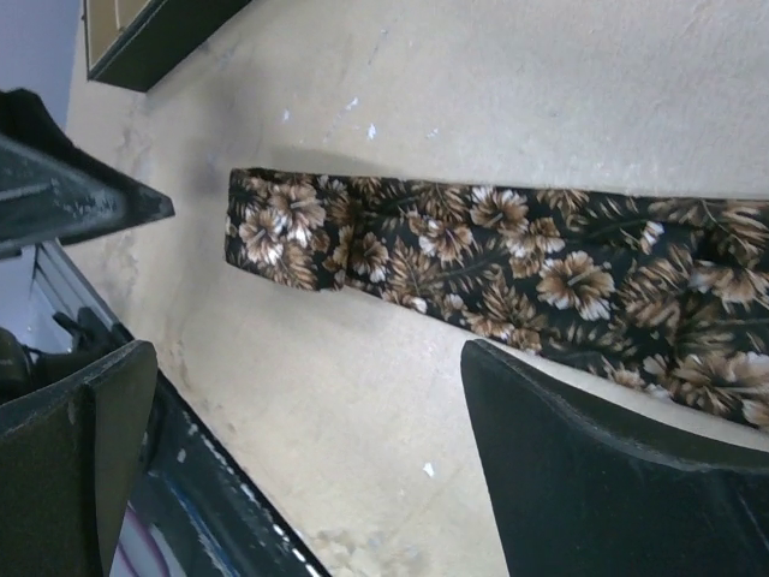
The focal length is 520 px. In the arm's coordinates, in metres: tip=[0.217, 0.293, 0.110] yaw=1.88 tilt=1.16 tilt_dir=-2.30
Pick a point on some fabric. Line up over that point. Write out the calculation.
Fabric: pixel (653, 289)
Spot straight below the gripper: (492, 337)
Offset right in the image ≈ 0.061 m
Offset up in the image ≈ 0.018 m
Image right, in the arm's axes = (cos(yaw), sin(yaw)) = (cos(1.88), sin(1.88)) = (-0.304, 0.953)
Image up, in the arm's axes = (-sin(yaw), cos(yaw)) = (-0.953, -0.304)
Move = offset right × image right + offset up × image up = 0.061 × (-0.304, 0.953) + 0.018 × (-0.953, -0.304) = (-0.036, 0.053) m
Target = tip + move = (0.217, 0.293) + (-0.036, 0.053) = (0.181, 0.346) m
Length of the move = √((-0.036)² + 0.053²) = 0.064 m
Lined up before the move (within 0.02 m)? 0.064 ≥ 0.02, so no
